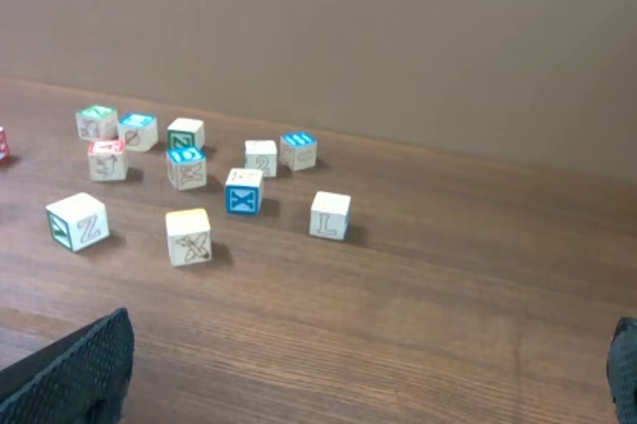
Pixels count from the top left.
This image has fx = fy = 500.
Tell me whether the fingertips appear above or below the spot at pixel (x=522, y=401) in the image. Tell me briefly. In the image, the fingertips are above the spot at pixel (x=522, y=401).
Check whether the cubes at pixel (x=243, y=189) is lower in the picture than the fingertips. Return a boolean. False.
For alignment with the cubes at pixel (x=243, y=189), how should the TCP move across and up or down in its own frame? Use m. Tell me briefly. Go 0.117 metres left and 0.137 metres down.
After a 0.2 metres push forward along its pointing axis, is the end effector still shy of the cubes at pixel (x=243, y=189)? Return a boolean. True
